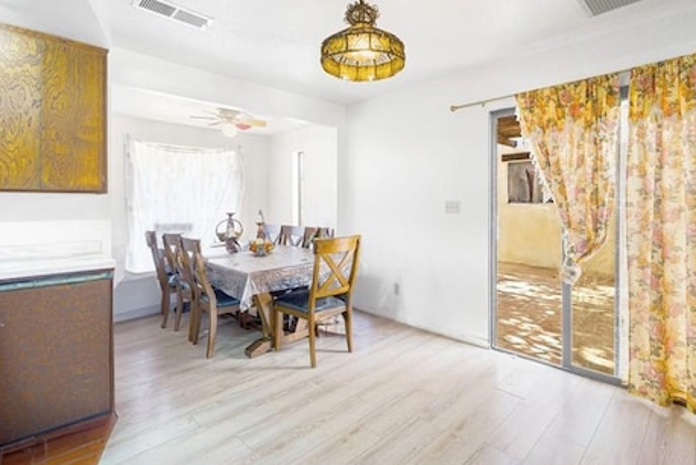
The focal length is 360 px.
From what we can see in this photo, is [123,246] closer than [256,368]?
No

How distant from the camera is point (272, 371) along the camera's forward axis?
2866 millimetres

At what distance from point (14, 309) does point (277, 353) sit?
1.70 m

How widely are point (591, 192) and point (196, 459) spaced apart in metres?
2.82

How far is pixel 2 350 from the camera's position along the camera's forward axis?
1.99 meters

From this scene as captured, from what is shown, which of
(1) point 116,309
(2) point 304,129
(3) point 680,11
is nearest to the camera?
(3) point 680,11

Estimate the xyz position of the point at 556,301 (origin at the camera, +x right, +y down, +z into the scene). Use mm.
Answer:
(2476, 810, 3995)

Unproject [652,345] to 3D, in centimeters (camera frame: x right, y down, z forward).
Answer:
(193, 71, 206)

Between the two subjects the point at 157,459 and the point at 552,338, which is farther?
the point at 552,338

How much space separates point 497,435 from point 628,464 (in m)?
0.62

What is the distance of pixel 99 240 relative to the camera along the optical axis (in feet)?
8.58

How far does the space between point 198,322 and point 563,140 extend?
11.1 ft

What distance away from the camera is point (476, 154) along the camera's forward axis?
10.2 feet

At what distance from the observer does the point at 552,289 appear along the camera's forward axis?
445 centimetres

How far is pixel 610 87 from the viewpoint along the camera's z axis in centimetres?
219

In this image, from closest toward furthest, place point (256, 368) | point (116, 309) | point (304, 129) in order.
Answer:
point (256, 368), point (116, 309), point (304, 129)

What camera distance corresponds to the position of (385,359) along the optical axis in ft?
9.80

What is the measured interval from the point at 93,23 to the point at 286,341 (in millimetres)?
2523

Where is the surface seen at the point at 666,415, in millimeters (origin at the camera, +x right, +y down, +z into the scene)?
(1908, 1094, 1953)

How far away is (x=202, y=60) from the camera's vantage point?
3.20m

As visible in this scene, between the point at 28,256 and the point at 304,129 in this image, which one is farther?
the point at 304,129

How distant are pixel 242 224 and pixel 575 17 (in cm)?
467

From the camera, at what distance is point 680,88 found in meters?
1.89
